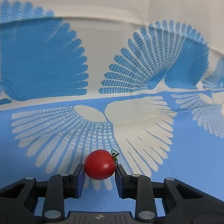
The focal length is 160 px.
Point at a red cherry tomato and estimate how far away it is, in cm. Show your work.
Pixel: (99, 167)
Edge pixels: (83, 163), (116, 165)
Size in pixels = sqrt((116 - 83)^2 + (165 - 163)^2) = 33 px
Real size ≈ 2.9 cm
Distance = focal length * real size / size in pixels = 160 * 2.9 / 33 = 14.1 cm
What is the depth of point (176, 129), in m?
0.26
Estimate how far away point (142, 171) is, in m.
0.21
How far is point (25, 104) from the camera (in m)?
0.23
